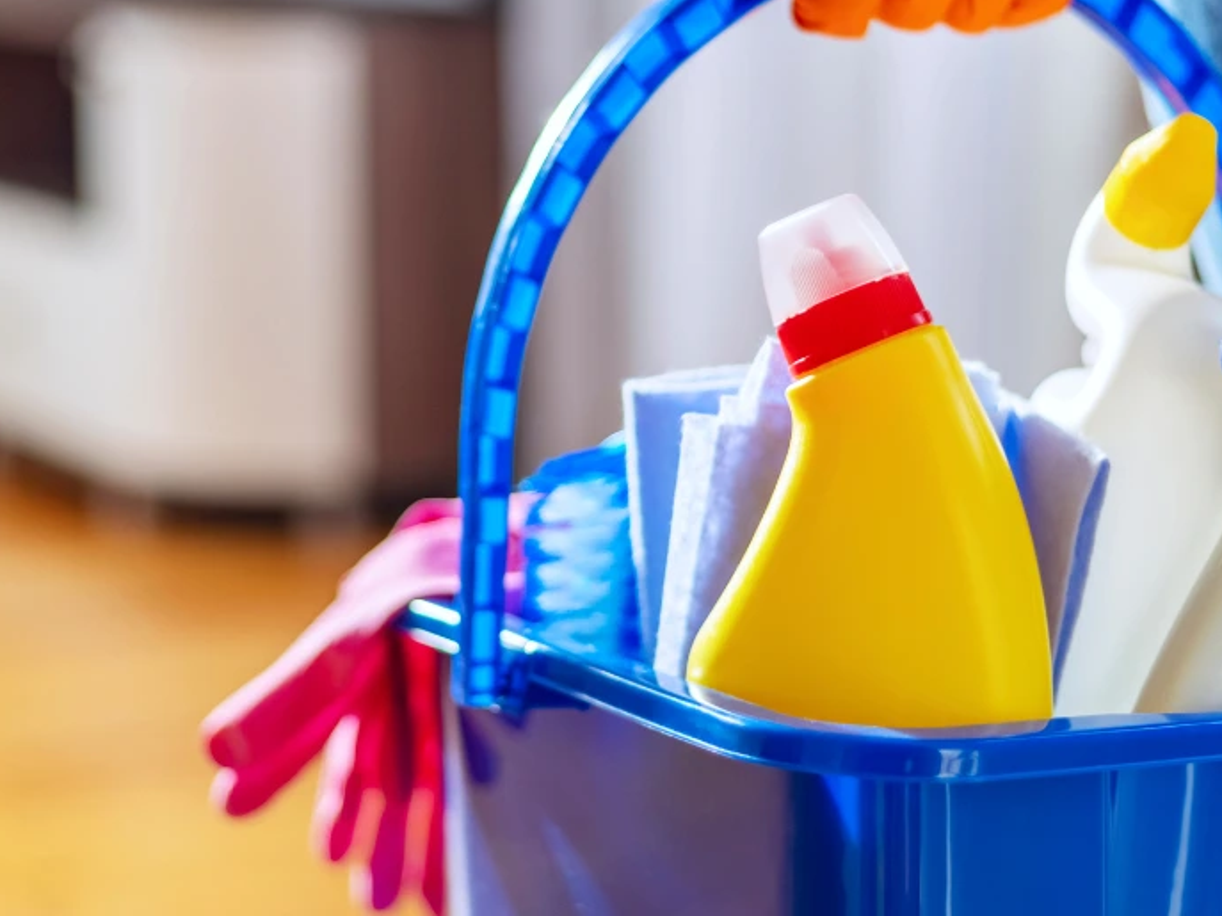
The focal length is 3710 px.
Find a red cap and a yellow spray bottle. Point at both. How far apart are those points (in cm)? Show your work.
Red cap: at (835, 283), depth ~ 119.7 cm
Yellow spray bottle: at (879, 511), depth ~ 117.3 cm
Gap across the image ~ 7.3 cm
Depth gap = 119.7 - 117.3 = 2.4 cm
Straight-line distance = sqrt(gap across the image**2 + depth gap**2) = sqrt(7.3**2 + 2.4**2) = 7.7 cm
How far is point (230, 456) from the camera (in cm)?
318.8
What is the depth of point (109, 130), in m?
3.225
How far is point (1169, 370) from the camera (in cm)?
127.9
